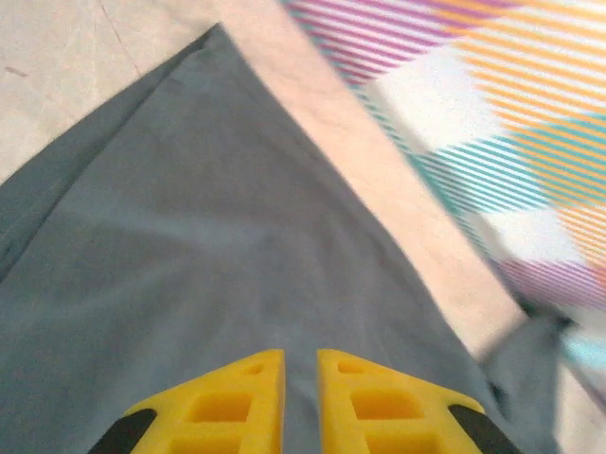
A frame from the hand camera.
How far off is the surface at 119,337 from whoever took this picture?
About 0.202 metres
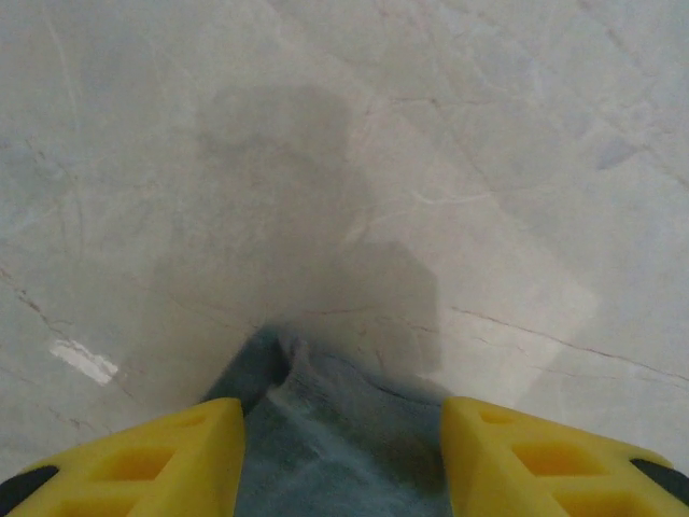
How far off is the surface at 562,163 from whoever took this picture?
About 0.097 metres
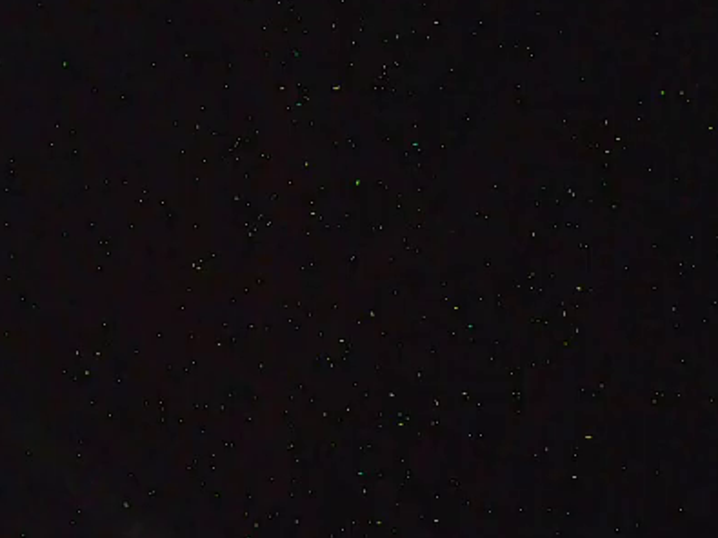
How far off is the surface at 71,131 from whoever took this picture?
About 0.120 metres
